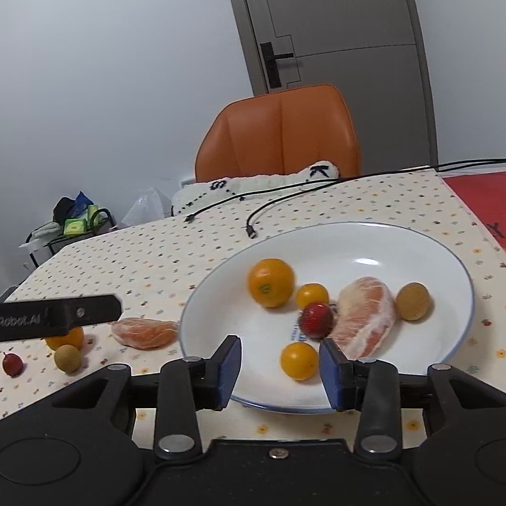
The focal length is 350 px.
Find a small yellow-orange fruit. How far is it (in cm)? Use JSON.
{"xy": [299, 360], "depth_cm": 20.5}
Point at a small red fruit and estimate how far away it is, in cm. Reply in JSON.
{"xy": [12, 363], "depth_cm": 27.4}
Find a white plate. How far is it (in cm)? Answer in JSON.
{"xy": [430, 253], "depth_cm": 25.5}
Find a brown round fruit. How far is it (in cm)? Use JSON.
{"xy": [412, 300], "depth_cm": 22.6}
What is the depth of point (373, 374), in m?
0.09
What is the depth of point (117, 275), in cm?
42.9
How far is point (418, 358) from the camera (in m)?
0.20
